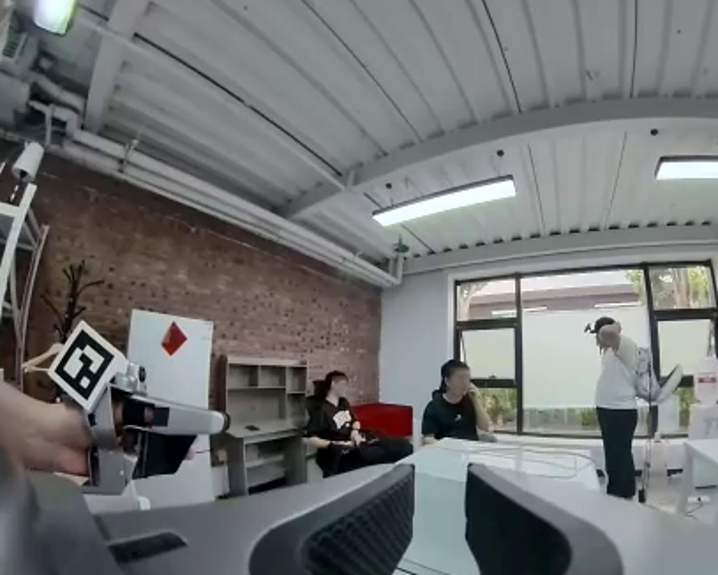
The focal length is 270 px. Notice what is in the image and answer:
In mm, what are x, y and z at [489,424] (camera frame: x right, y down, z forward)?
(952, 1038, 1673)

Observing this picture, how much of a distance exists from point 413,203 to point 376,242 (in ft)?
5.451

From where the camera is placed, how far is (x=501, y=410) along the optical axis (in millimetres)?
2871

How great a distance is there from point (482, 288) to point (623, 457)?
2788 millimetres

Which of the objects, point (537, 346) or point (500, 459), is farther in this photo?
point (537, 346)

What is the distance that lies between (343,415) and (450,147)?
2.399 meters

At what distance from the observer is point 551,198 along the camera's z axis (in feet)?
7.037

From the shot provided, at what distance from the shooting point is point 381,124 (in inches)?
73.11

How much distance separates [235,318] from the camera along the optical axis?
8.513ft

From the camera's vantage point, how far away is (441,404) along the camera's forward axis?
6.126ft

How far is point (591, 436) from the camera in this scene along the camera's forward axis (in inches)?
79.50

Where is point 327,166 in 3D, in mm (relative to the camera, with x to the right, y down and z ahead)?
(-308, -1059, 2388)

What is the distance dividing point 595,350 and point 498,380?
1.335 metres

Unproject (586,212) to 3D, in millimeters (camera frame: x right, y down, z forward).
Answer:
(2303, -916, 2146)

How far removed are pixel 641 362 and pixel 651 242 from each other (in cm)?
180.1

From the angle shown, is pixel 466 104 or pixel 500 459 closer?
pixel 500 459

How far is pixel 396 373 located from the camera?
150.84 inches

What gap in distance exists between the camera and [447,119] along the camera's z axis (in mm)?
1691

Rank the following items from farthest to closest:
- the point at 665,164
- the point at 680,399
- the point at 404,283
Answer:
the point at 404,283 > the point at 680,399 > the point at 665,164

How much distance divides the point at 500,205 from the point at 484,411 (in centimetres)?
204.4

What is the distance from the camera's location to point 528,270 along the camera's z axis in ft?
10.188

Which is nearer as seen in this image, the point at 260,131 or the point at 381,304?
the point at 260,131

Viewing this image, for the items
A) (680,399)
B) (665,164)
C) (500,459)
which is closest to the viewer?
(500,459)
